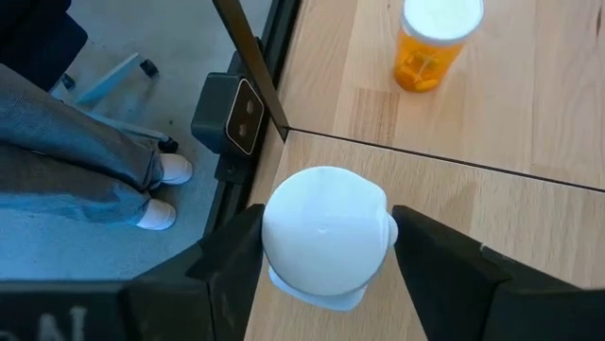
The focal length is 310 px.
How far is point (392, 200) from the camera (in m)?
0.171
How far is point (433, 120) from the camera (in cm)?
22.7
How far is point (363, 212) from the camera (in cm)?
8.9
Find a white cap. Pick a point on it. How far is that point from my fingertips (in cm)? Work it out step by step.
Where the fingertips would meet: pixel (332, 222), depth ≈ 10.9 cm
White cap: pixel (440, 22), depth ≈ 17.4 cm
Ahead = object depth - fingertip depth = 17.4 - 10.9 = 6.5 cm
Right of the fingertips ≈ 6.9 cm
Down from the fingertips ≈ -10.4 cm
Straight-line distance = √(ahead² + right² + down²) = √(6.5² + 6.9² + (-10.4)²) = 14.1 cm
